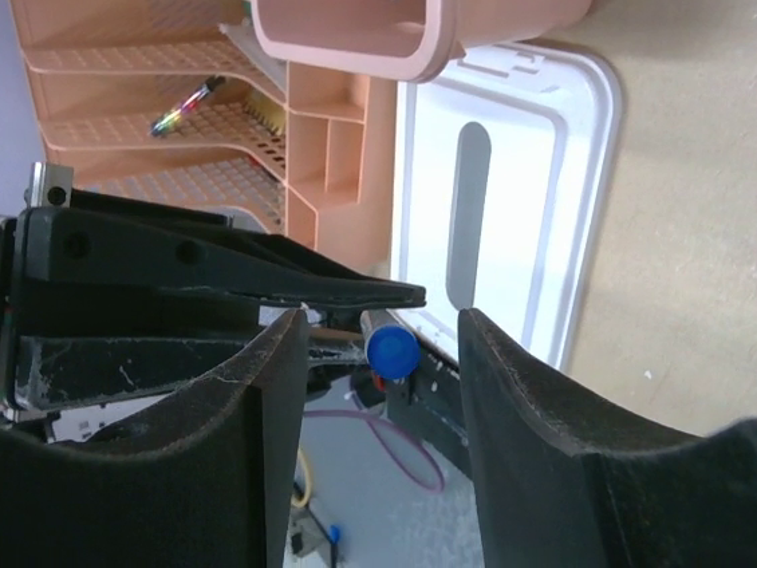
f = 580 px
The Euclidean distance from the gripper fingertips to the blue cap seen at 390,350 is 1.0 cm.
